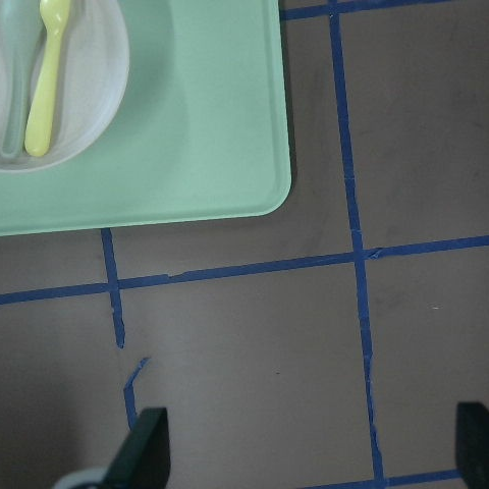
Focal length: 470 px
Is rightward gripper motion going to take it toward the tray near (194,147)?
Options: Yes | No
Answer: No
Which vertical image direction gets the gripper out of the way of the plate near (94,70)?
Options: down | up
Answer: down
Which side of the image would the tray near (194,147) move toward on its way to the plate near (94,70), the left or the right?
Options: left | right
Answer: left
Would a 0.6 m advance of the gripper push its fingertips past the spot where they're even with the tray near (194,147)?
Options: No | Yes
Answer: Yes
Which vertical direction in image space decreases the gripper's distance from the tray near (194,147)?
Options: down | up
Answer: up
